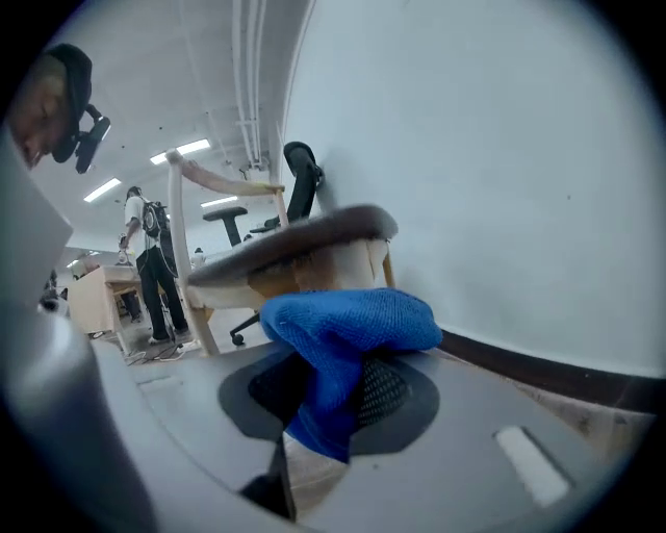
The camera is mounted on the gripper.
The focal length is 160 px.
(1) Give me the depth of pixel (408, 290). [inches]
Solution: 21.9 in.
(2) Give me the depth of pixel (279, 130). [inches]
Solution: 83.6 in.
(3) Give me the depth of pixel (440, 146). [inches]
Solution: 12.1 in.
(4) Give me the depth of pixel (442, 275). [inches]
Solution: 16.1 in.
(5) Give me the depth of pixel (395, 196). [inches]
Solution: 20.0 in.
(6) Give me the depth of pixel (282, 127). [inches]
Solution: 75.3 in.
